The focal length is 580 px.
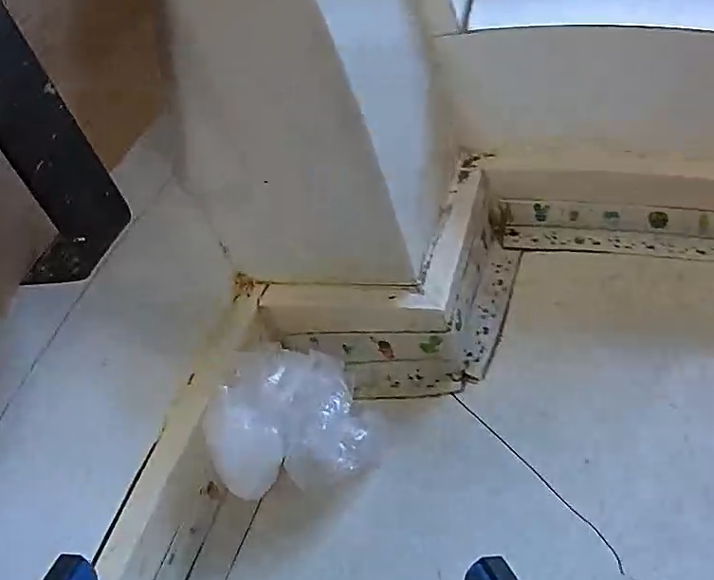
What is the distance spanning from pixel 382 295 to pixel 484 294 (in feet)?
0.196

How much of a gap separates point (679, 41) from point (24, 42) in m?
0.255

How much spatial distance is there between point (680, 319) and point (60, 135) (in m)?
0.253

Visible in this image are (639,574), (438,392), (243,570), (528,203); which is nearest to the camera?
(639,574)

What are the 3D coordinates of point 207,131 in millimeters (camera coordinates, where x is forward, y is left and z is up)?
(214, 55, 62)

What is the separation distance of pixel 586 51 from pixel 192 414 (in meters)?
0.241

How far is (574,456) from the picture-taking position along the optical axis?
0.689 feet

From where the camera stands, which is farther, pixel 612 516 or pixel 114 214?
pixel 612 516

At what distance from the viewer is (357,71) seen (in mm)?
190

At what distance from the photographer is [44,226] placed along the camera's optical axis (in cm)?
14.3

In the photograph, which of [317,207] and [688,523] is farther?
[317,207]

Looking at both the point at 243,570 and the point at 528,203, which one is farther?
the point at 528,203

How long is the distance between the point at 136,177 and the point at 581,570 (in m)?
0.217

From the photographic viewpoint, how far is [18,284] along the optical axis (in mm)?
138

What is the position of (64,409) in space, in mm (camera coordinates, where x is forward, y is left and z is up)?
(178, 99, -38)

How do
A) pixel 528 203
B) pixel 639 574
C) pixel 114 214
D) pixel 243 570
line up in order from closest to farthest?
pixel 114 214
pixel 639 574
pixel 243 570
pixel 528 203

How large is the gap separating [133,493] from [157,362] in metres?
0.053

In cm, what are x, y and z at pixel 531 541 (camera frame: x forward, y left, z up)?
(19.0, -6.5, -8.6)

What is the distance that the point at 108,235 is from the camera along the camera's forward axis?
136 millimetres

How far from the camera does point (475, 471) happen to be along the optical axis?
21.8cm

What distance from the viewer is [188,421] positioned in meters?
0.225

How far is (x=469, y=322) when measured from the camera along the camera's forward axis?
0.262 meters

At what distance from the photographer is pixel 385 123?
0.691ft
